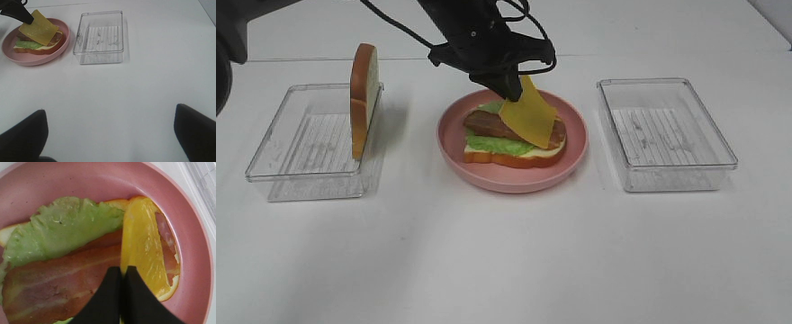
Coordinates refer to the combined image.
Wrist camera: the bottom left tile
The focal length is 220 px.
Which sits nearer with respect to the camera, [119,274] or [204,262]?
[119,274]

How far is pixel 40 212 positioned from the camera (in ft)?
0.547

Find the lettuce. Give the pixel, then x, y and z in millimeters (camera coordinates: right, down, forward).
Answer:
(62,232), at (-33, -8, 167)

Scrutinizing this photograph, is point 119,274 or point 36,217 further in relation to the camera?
point 36,217

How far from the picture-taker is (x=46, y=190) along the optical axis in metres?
0.184

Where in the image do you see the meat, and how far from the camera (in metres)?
[58,283], 0.163 metres

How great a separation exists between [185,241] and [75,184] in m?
0.116

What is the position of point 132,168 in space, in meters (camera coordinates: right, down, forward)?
(0.021, -0.065, 0.188)

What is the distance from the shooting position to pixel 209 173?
232mm

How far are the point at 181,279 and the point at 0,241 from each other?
161 millimetres

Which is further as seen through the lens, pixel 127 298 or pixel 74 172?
pixel 74 172

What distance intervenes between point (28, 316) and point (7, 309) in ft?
0.048

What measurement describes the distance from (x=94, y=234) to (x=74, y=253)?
2.1 cm

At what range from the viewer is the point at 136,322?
71mm

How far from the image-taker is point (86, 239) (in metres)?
0.171

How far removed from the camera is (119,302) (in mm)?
98

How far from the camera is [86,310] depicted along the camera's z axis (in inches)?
3.14

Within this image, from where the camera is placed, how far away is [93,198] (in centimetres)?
19.5

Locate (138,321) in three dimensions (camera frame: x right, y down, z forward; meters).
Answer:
(0.009, 0.024, 0.071)
